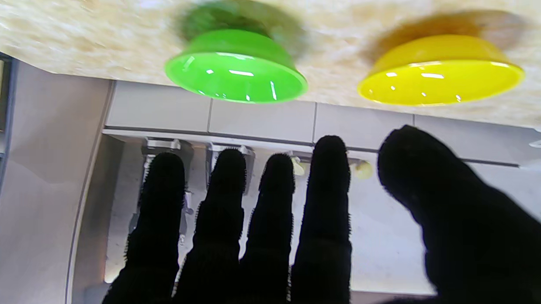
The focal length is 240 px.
### Does the camera see the spot at (380, 220) from a shorter distance than the spot at (394, 101)? Answer yes or no.
no

### Which is nearer in depth, the spot at (249, 108) or the spot at (442, 36)?
the spot at (442, 36)

### What's the depth of the spot at (135, 182) in this frame? Round it.
about 48 cm

### Distance from camera to the spot at (138, 109): does it exceed 35 cm? Answer yes or no.
yes

### need distance the spot at (442, 36) to the spot at (380, 220)
Round it.
about 45 cm

### please estimate depth for the spot at (85, 207)
Round it.
about 46 cm

